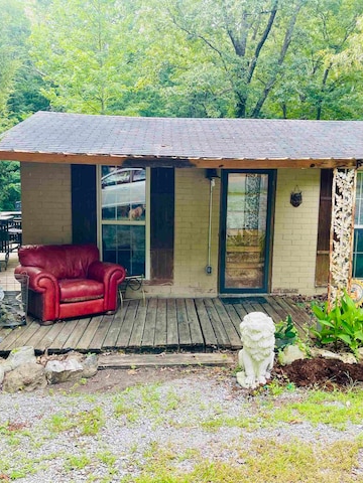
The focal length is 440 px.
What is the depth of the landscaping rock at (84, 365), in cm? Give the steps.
Opposite edges: (66, 359), (98, 359)
Actual span ~ 31.5 cm
Apparent span = 98 - 66 = 32 px
Depth = focal length * actual span / apparent span = 440 * 31.5 / 32 = 433.1 cm
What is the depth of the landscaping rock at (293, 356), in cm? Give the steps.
Opposite edges: (278, 361), (303, 350)
Actual span ~ 28.5 cm
Apparent span = sqrt((303 - 278)**2 + (361 - 350)**2) = 27 px
Depth = focal length * actual span / apparent span = 440 * 28.5 / 27 = 464.4 cm
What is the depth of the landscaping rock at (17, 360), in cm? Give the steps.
Opposite edges: (2, 363), (34, 351)
Actual span ~ 34.5 cm
Apparent span = sqrt((34 - 2)**2 + (363 - 351)**2) = 34 px
Depth = focal length * actual span / apparent span = 440 * 34.5 / 34 = 446.5 cm
